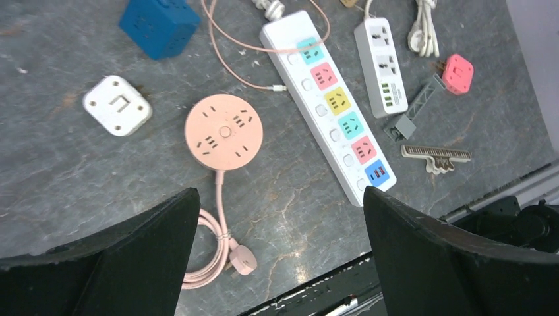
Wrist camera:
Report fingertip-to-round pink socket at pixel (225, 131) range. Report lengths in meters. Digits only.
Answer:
0.240
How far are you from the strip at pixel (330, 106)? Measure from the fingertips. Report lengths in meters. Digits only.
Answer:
0.295
